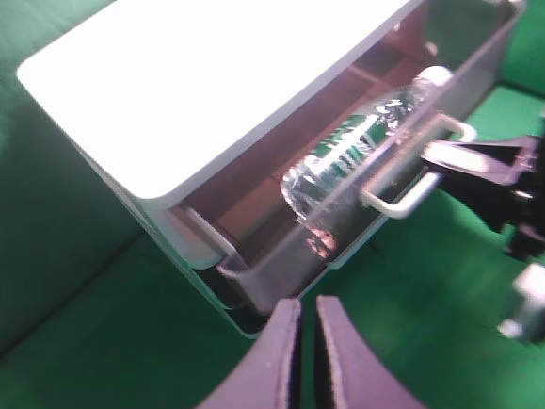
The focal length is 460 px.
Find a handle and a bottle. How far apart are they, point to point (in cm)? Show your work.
Handle: pixel (427, 183), depth ≈ 39.2 cm
Bottle: pixel (314, 176), depth ≈ 37.6 cm
Offset across the image ≈ 9.6 cm
Depth offset = 39.2 - 37.6 = 1.6 cm
Distance = sqrt(offset across the image^2 + depth offset^2) = sqrt(9.6^2 + 1.6^2) = 9.7 cm
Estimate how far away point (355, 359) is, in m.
0.087
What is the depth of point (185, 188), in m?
0.330
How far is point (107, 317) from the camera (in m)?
0.612
